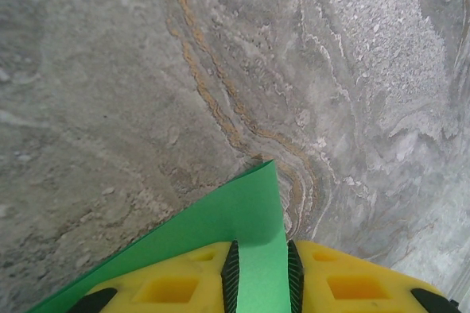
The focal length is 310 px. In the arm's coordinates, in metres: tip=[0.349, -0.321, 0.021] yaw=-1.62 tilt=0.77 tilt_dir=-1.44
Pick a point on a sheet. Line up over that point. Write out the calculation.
Sheet: at (238, 219)
Going straight down, the gripper lands at: (248, 247)
Gap right in the picture ≈ -0.004 m
Gap up in the picture ≈ 0.012 m
Picture right, in the arm's axes = (cos(yaw), sin(yaw)) = (cos(-1.62), sin(-1.62)) = (-0.049, -0.999)
Picture up, in the arm's axes = (-sin(yaw), cos(yaw)) = (0.999, -0.049)
Move = gap right * picture right + gap up * picture up = -0.004 * (-0.049, -0.999) + 0.012 * (0.999, -0.049) = (0.012, 0.003) m
Target = tip + move = (0.349, -0.321) + (0.012, 0.003) = (0.361, -0.318) m
Length of the move = sqrt(0.012^2 + 0.003^2) = 0.012 m
Lined up before moving (within 0.02 m)? 0.012 < 0.02, so yes
